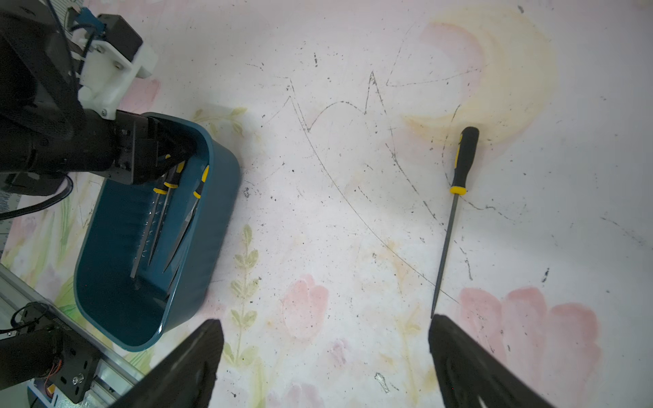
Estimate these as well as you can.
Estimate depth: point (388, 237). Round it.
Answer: 25 cm
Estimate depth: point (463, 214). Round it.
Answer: 23 cm
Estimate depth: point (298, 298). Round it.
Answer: 27 cm
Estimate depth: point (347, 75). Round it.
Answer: 29 cm
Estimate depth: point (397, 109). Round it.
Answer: 26 cm
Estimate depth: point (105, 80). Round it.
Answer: 22 cm
